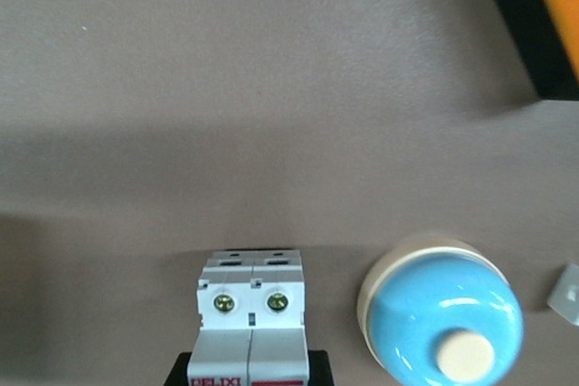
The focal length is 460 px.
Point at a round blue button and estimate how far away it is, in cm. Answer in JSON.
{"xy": [440, 319], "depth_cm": 16.7}
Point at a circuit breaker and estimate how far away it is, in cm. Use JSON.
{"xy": [251, 349], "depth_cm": 14.3}
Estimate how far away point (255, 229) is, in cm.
19.7
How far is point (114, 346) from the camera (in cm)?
21.0
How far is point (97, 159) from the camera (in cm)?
19.0
